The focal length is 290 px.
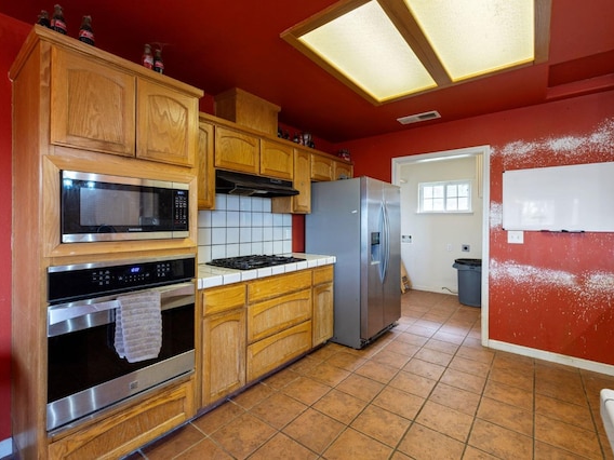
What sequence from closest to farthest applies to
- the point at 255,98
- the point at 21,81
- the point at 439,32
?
1. the point at 21,81
2. the point at 439,32
3. the point at 255,98

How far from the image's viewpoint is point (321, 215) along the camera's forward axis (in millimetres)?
3201

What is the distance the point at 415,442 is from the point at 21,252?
238 centimetres

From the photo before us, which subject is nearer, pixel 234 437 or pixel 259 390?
pixel 234 437

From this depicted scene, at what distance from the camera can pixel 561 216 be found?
2714mm

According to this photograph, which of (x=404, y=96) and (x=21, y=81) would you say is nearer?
(x=21, y=81)

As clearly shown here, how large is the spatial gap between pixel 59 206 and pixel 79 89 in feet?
1.79

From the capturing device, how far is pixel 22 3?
148 cm

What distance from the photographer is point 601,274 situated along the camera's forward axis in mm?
2568

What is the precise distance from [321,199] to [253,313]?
1.50 m

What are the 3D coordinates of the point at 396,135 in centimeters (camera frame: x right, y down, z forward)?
(111, -118, 367)

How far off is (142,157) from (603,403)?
6.31 ft

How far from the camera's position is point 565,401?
7.04 ft

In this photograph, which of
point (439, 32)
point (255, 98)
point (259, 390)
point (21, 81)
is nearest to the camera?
point (21, 81)

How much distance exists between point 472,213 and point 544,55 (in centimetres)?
335

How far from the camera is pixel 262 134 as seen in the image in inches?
102

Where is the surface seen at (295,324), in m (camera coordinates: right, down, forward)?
(-0.10, 0.83, 2.57)

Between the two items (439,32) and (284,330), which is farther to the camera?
(284,330)

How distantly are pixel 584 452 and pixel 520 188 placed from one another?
213 centimetres

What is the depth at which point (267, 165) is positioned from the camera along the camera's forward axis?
267cm

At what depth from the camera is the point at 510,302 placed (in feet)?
9.70

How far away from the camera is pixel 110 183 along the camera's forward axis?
1.41m

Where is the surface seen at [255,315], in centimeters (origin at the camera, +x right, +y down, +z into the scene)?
(-39, 65, 221)
